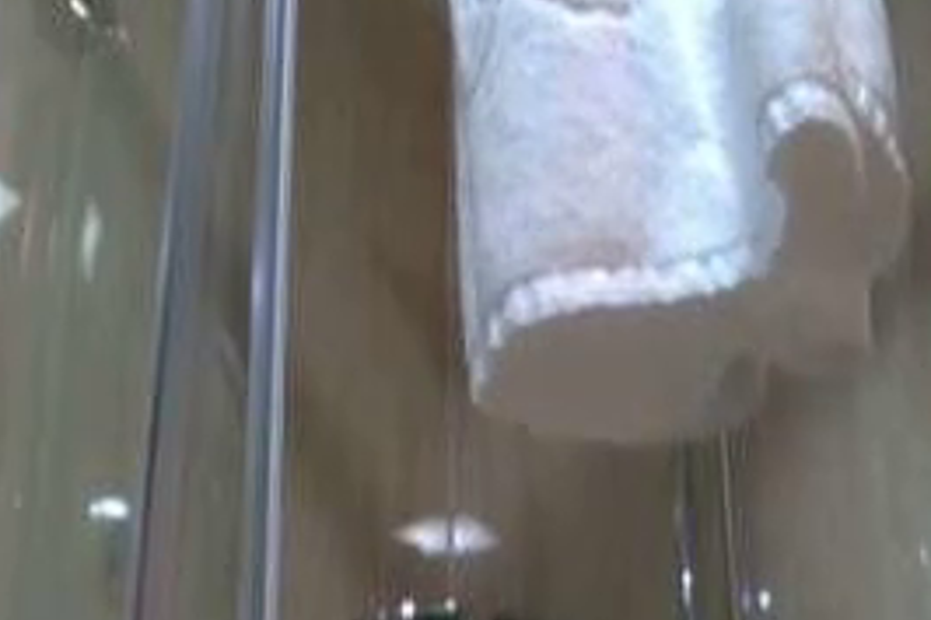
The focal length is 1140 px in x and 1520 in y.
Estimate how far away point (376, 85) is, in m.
1.629
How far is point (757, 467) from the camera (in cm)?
129.8
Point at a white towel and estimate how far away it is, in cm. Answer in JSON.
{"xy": [680, 162], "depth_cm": 53.6}
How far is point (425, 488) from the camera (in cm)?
157.7
